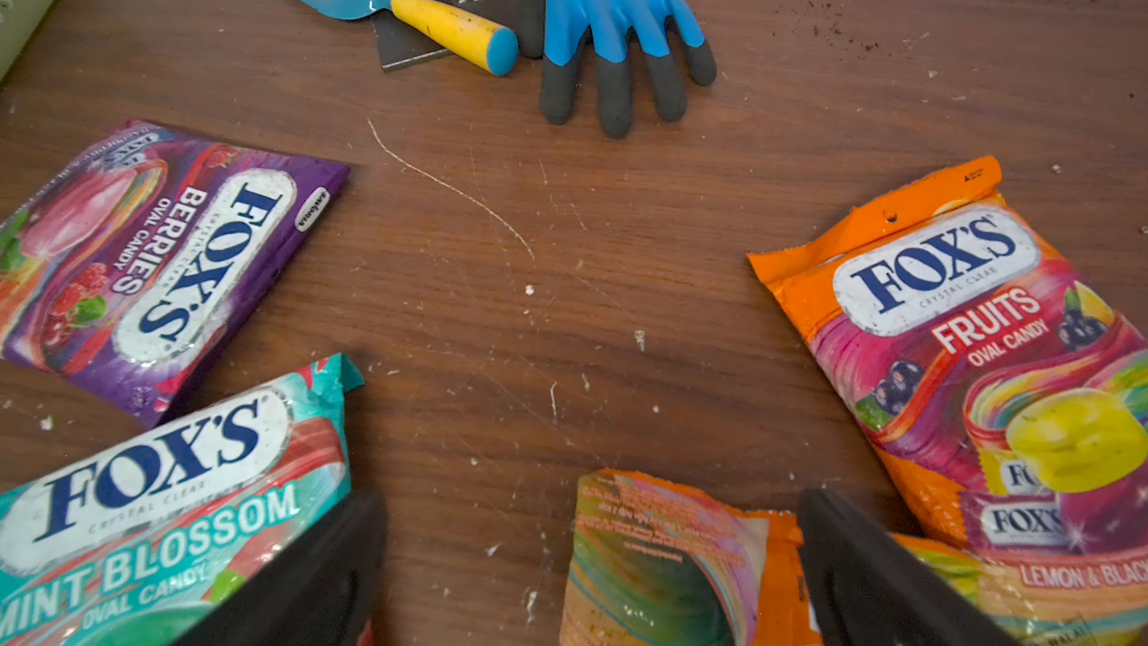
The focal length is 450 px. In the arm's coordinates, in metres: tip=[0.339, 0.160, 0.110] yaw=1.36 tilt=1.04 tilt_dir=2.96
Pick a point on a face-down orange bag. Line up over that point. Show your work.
Face-down orange bag: pixel (660, 573)
Going straight down, the gripper lands at: (584, 540)
Error right in the image ≈ 0.025 m
Error up in the image ≈ -0.009 m
Image right, in the arm's axes = (cos(yaw), sin(yaw)) = (cos(1.36), sin(1.36)) = (0.209, 0.978)
Image up, in the arm's axes = (-sin(yaw), cos(yaw)) = (-0.978, 0.209)
Move = error right × image right + error up × image up = 0.025 × (0.209, 0.978) + (-0.009) × (-0.978, 0.209) = (0.014, 0.023) m
Goal = tip + move = (0.339, 0.160) + (0.014, 0.023) = (0.353, 0.183) m
Length of the move = √(0.014² + 0.023²) = 0.027 m
Lined up to begin with (within 0.02 m)? 0.027 ≥ 0.02, so no
